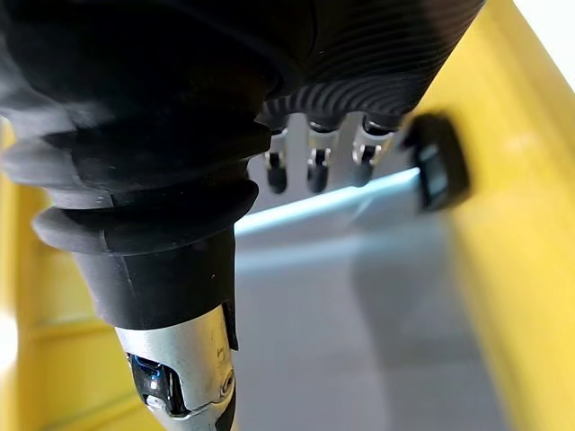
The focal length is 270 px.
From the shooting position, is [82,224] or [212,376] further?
[212,376]

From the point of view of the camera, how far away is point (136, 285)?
7.6cm

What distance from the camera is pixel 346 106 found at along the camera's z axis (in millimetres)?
101

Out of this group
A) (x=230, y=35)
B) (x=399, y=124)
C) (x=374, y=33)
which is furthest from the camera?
(x=399, y=124)

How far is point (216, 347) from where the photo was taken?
3.78 inches

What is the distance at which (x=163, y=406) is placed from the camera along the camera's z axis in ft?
0.298

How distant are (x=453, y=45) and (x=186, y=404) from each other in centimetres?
15.1

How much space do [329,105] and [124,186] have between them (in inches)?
3.00

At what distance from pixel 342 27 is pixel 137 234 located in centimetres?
7.2

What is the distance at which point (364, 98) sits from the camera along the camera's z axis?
100 millimetres

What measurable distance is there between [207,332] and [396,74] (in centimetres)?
10.8

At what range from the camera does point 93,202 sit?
0.060 meters

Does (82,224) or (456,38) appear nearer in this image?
(82,224)

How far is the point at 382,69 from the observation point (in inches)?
3.46

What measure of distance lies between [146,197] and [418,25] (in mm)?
86

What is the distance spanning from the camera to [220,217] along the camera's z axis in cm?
7.2

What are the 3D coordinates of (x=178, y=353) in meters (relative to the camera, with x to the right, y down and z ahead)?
(-0.033, 0.041, 0.088)

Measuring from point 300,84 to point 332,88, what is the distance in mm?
25

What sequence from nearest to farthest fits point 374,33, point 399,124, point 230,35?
1. point 230,35
2. point 374,33
3. point 399,124

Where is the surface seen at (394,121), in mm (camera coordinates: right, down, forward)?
(61, -56, 144)

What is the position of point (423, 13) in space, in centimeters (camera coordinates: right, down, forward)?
(4.0, -5.9, 7.4)

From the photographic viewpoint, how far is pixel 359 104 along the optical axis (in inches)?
4.06

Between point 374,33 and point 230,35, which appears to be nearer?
point 230,35
